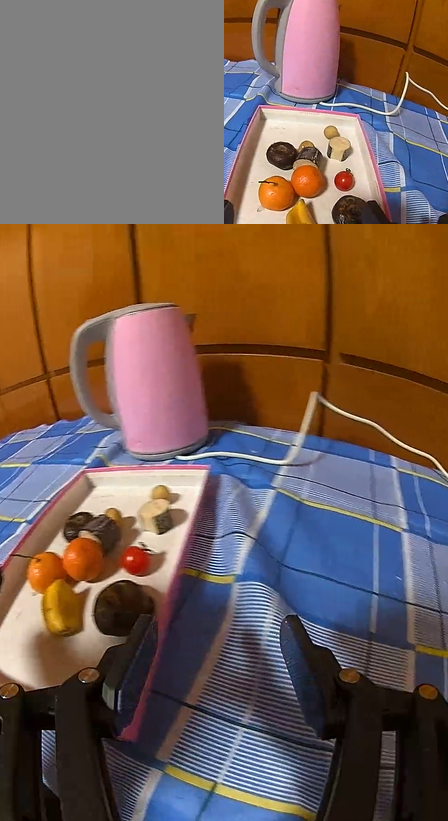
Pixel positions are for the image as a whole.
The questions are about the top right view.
Please determine how far apart the pink kettle at pixel (x=308, y=46) and the small red tomato at pixel (x=344, y=180) are. Give it in cm. Round it. Don't use digits.
Answer: twenty-six centimetres
What is the distance between the camera and the spot at (x=280, y=111) (cm)? Round it. Don't use digits.
Answer: thirty-five centimetres
Depth to the pink kettle at pixel (x=308, y=46), please. Give it in cm. Round it. Don't use digits.
Answer: thirty-seven centimetres
What is the distance between the small tan ball at pixel (x=331, y=131) and the spot at (x=288, y=51), measured point to point (cm)? Round it. Don't use digits.
Answer: eighteen centimetres
Is the spot at (x=437, y=93) more in the foreground than the small tan ball at pixel (x=331, y=131)? (Y/N)
Answer: N
how far apart the spot at (x=376, y=106) and the spot at (x=380, y=37)
Give it in cm. Round it. Don't use digits.
Answer: twenty-one centimetres
How far away from the viewer does the small red tomato at pixel (x=344, y=180) sit (cm)? Round it. Don't use digits.
Answer: twenty-four centimetres
